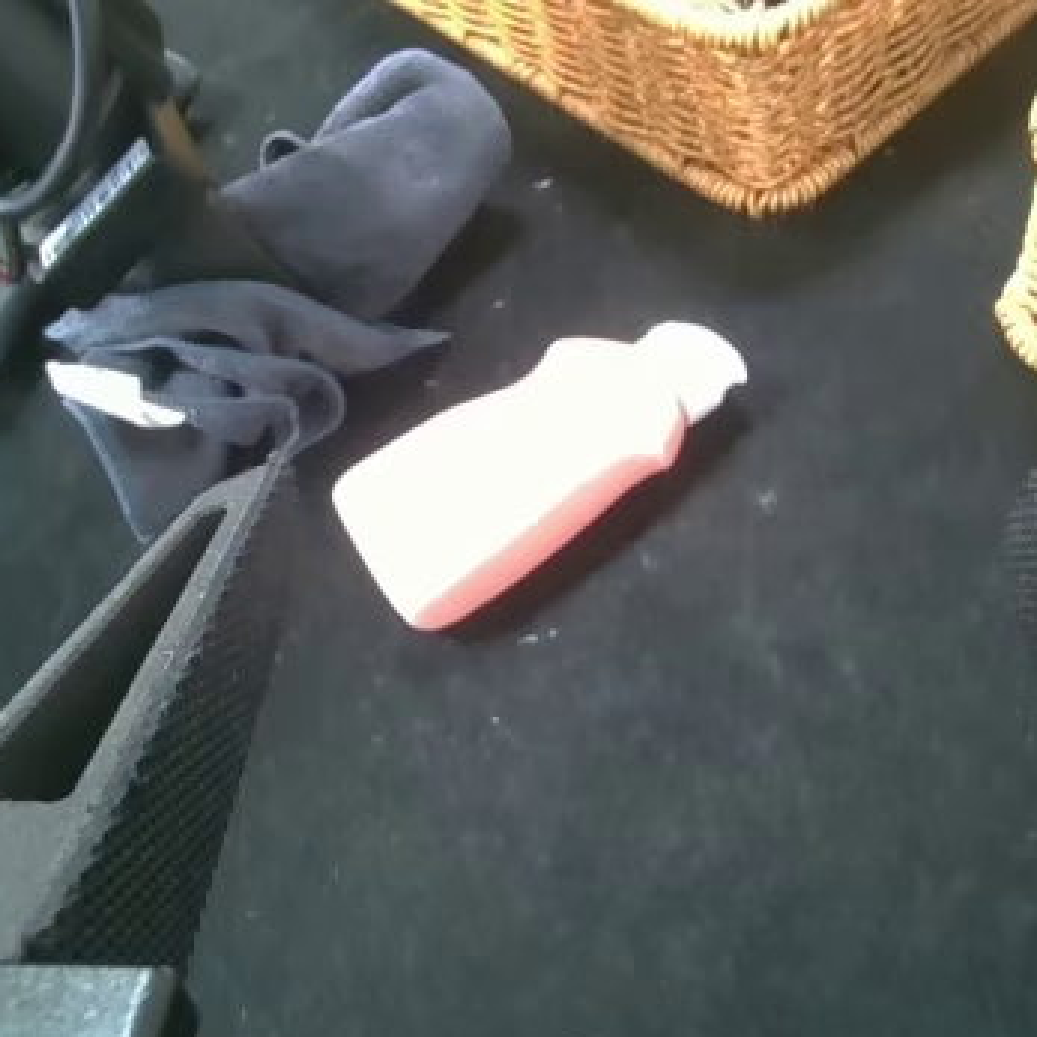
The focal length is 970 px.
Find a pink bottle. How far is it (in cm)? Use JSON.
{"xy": [476, 494], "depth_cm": 25.5}
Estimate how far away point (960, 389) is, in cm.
26.8
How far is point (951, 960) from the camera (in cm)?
20.3
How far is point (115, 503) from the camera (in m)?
0.323
